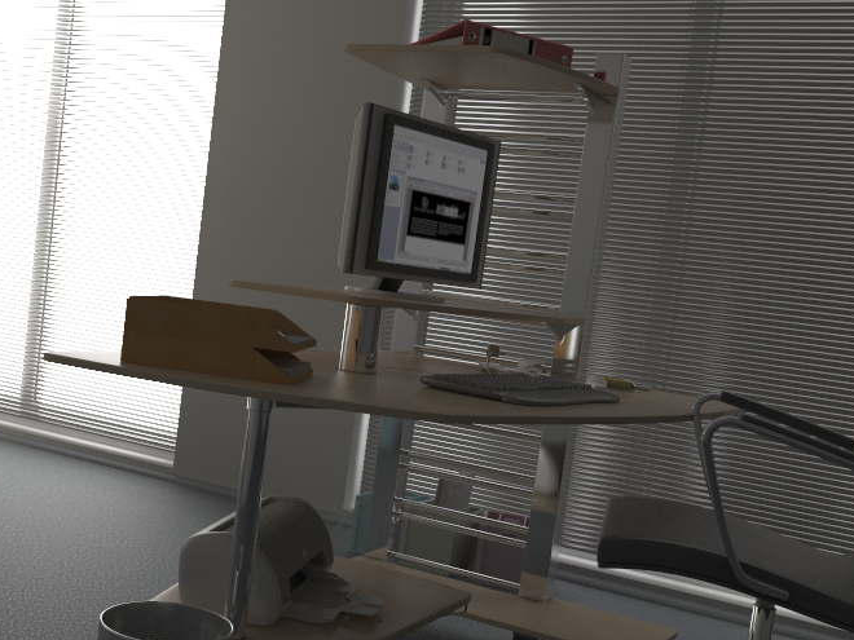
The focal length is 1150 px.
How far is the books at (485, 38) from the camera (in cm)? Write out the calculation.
Edge pixels: (419, 39), (572, 63)
Actual span ≈ 38.2 cm
Span in the image = sqrt((572 - 419)^2 + (63 - 39)^2) = 155 px
Distance from the camera = focal length * actual span / span in the image = 1150 * 38.2 / 155 = 283.4 cm
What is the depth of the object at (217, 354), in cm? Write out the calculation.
Edge pixels: (122, 346), (311, 372)
Actual span ≈ 35.0 cm
Span in the image = sqrt((311 - 122)^2 + (372 - 346)^2) = 191 px
Distance from the camera = focal length * actual span / span in the image = 1150 * 35.0 / 191 = 210.7 cm
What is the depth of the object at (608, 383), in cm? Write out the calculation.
Edge pixels: (585, 380), (638, 386)
Actual span ≈ 13.1 cm
Span in the image = sqrt((638 - 585)^2 + (386 - 380)^2) = 53 px
Distance from the camera = focal length * actual span / span in the image = 1150 * 13.1 / 53 = 284.2 cm
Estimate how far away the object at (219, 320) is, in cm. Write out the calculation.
Edge pixels: (125, 311), (313, 337)
Actual span ≈ 34.7 cm
Span in the image = sqrt((313 - 125)^2 + (337 - 311)^2) = 190 px
Distance from the camera = focal length * actual span / span in the image = 1150 * 34.7 / 190 = 210.0 cm
